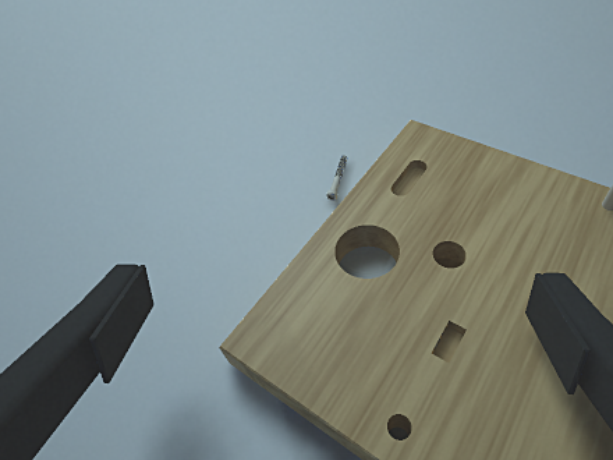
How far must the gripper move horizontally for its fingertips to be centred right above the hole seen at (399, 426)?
3.5 cm

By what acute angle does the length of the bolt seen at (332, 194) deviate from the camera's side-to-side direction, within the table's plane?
74°

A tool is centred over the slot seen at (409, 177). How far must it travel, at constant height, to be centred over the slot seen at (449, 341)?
6.6 cm

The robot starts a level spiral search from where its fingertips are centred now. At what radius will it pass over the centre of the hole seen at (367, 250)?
2.5 cm

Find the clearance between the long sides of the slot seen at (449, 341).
0.6 cm

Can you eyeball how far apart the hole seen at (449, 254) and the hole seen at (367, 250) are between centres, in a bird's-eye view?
2.7 cm

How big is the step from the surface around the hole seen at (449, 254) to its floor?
1.1 cm

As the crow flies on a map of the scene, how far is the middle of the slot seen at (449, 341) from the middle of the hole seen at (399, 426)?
2.8 cm

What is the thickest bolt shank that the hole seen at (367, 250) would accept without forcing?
2.2 cm

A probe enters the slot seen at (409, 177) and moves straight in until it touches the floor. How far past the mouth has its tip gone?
0.4 cm

